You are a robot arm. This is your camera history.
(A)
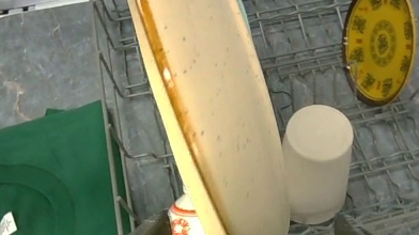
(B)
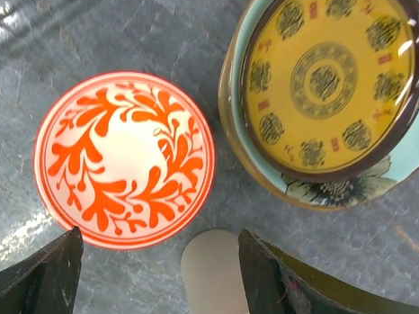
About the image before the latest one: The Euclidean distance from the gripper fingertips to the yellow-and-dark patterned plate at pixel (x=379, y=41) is 0.441 m.
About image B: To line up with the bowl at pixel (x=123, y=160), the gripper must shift left.
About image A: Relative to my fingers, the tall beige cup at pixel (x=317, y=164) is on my right.
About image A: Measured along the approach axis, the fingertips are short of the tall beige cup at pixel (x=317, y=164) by 0.163 m.
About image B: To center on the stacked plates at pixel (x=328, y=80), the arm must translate right.
